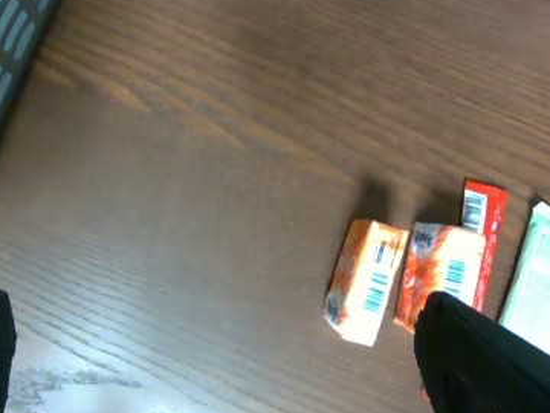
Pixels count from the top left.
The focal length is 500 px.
Measured against the claw, the packet seen at (368,262) lies right.
Projected onto the approach axis, the distance from the fingertips to the packet seen at (368,262) comes to 17.3 centimeters.
